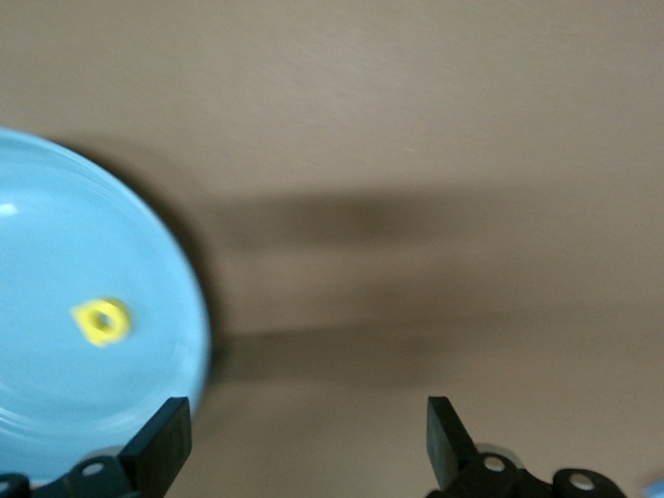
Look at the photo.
Q1. L/R offset to the blue plate located at x=86, y=249 from the tips? In inches, please. Tell me briefly.
A1. Around 4.8 inches to the left.

Q2. In the wrist-mounted camera's frame, is an up or a down shift needed to point at the blue plate located at x=86, y=249? Tell me briefly.
A2. It's up.

Q3. Looking down the gripper's axis, how far ahead of the tips is the blue plate located at x=86, y=249? In inches, please. Tell me briefly.
A3. 2.1 inches in the pointing direction.

